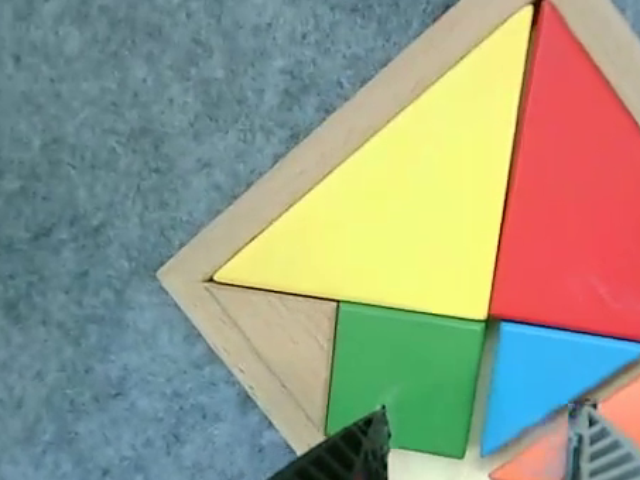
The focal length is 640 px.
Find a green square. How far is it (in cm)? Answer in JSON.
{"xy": [403, 380], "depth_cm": 15.3}
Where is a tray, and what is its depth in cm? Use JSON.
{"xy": [270, 333], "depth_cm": 15.7}
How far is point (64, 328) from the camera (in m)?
0.175
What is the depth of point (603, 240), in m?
0.140
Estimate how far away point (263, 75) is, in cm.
15.2
